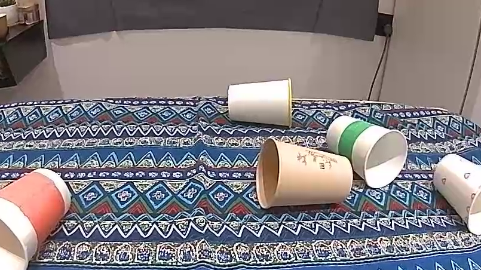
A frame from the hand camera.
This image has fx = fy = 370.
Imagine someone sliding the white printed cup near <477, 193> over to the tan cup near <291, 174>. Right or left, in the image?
Left

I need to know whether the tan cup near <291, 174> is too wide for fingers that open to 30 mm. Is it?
Yes

